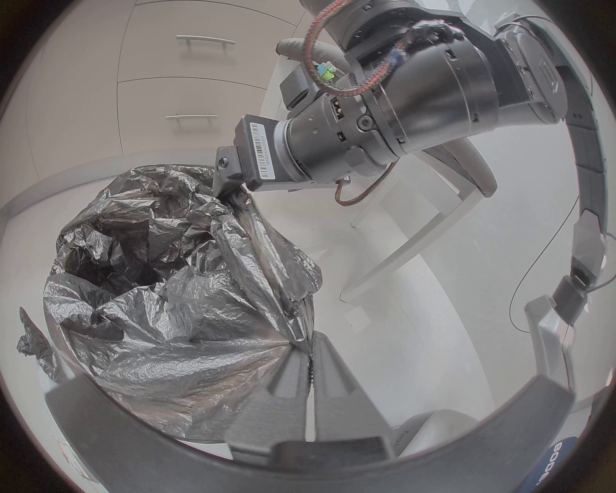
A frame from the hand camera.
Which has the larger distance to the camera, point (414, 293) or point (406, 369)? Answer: Point (414, 293)
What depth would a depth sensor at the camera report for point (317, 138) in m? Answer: Around 0.086 meters
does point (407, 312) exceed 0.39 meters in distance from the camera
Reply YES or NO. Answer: YES
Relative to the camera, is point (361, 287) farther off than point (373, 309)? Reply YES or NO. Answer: NO
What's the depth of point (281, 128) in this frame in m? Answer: Around 0.100 meters
